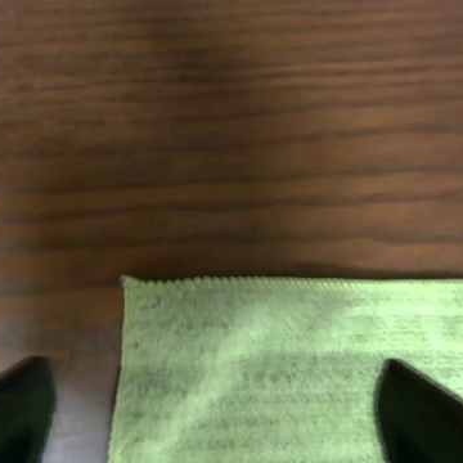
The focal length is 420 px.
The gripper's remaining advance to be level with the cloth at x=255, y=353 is 0.05 meters.
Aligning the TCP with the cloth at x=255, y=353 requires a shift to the right.
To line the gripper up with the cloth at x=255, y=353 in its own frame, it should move 0.02 meters right and 0.04 meters down.
